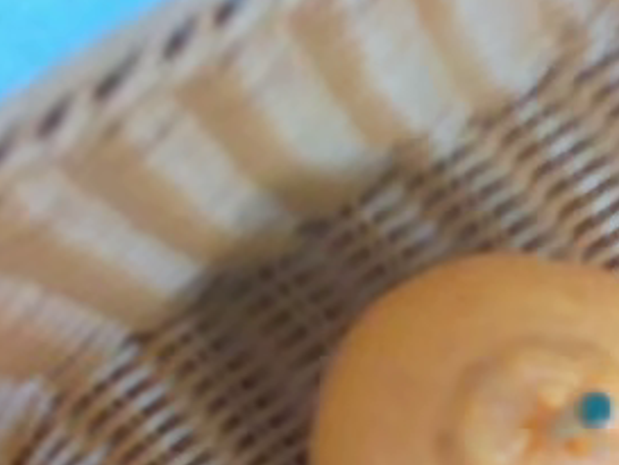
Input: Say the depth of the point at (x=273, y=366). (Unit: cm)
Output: The point at (x=273, y=366) sits about 31.8cm away.
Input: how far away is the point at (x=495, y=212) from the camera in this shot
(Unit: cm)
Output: 31.5cm, roughly.
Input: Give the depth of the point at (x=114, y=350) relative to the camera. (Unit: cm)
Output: Its depth is about 31.6cm.
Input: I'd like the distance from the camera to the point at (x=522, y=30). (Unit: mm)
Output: It's 294mm away.
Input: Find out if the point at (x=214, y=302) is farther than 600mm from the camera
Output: no
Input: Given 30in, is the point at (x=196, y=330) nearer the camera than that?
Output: yes
